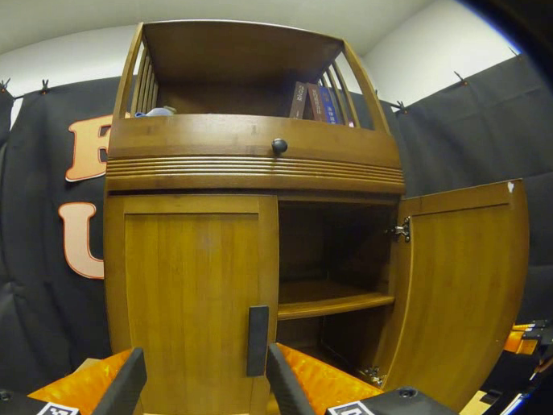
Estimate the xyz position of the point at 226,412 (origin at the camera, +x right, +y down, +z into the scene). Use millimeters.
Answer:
(-59, 445, 341)

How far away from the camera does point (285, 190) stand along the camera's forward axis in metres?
0.43

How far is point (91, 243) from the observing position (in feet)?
2.41

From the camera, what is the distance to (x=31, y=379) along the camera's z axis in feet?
1.35

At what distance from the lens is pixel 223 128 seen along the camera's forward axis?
416 mm

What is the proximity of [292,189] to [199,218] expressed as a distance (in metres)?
0.16

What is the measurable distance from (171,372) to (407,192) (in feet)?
3.77

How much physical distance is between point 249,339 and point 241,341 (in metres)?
0.02

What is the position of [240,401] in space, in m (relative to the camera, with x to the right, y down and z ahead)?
(-0.036, 0.408, 0.352)

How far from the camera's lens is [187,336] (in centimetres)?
34.7

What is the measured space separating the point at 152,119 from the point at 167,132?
0.142ft

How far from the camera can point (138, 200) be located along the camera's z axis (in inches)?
13.83

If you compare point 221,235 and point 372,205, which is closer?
point 221,235

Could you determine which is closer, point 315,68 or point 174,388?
point 174,388

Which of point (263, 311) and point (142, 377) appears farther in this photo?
point (263, 311)

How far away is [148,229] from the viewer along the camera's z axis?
13.87 inches

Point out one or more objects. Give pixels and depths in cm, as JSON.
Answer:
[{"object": "brown wooden double-door shoe cabinet", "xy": [254, 173], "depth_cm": 41.2}, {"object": "inner wooden shelf", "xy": [331, 298], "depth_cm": 51.3}]

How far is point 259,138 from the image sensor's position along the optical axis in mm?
429
